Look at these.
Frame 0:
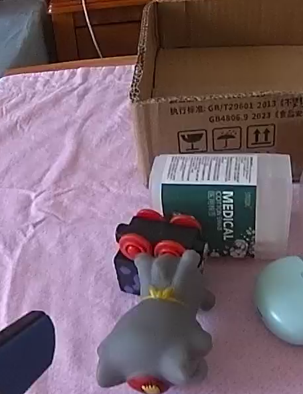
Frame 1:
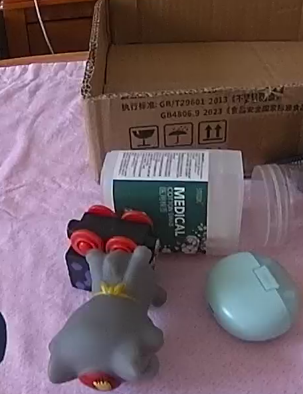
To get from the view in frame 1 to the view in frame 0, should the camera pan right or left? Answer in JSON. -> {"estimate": "left"}
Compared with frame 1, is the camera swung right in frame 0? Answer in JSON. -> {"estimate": "no"}
